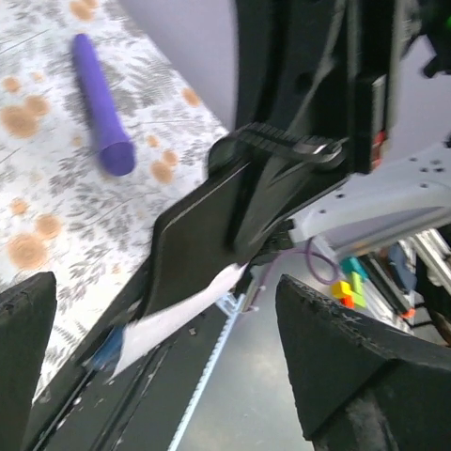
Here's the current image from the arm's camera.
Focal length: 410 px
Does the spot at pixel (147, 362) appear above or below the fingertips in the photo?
In the photo, the spot at pixel (147, 362) is below the fingertips.
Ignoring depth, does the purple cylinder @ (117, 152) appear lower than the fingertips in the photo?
No.
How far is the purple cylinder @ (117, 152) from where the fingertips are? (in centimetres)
Close to 40.7 centimeters.
